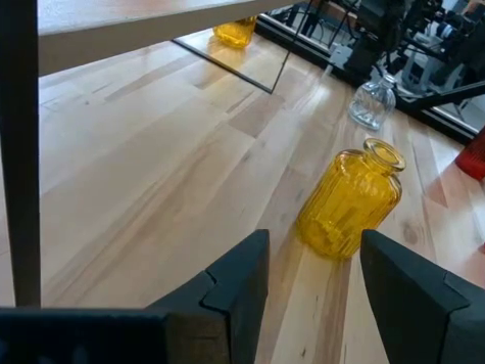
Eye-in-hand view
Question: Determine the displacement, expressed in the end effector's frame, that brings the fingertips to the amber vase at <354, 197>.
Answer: right by 3.8 centimetres / down by 3.8 centimetres / forward by 13.5 centimetres

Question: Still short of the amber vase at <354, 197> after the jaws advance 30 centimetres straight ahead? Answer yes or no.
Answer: no

